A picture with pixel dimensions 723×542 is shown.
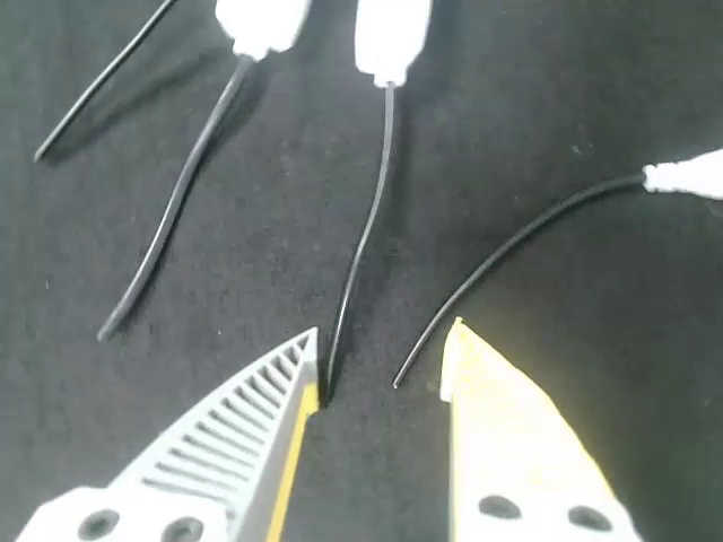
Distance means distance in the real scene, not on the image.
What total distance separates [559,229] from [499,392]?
11.8 cm

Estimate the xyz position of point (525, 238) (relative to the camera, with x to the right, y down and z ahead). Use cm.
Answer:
(6.9, -1.0, 20.2)

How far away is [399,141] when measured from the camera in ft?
0.672

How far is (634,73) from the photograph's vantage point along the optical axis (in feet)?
0.661

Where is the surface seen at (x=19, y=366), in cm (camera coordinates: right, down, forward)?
(-13.3, 4.1, 20.9)

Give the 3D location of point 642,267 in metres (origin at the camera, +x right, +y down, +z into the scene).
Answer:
(0.113, 0.001, 0.200)

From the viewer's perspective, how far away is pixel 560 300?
7.89 inches

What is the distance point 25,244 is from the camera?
21.0 cm

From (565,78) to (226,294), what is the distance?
0.520 feet

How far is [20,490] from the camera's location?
0.207m

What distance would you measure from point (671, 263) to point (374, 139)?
0.409 ft

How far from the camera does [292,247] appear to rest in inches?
8.08

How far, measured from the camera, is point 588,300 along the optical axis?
0.656ft

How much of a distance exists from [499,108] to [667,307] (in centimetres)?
10.0

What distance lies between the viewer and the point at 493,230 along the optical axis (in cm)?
20.2

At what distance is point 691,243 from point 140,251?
0.217m

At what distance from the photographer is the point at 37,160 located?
0.691 feet

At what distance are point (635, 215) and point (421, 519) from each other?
0.473 feet
